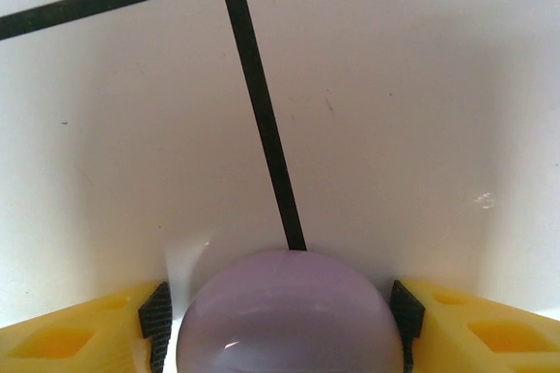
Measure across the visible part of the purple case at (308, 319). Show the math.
Real size ≈ 4.5 cm
Edges: (182, 319), (393, 319)
Size in pixels = 393 - 182 = 211 px
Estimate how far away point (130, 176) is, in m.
0.083
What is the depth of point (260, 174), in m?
0.083
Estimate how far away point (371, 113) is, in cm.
7.8
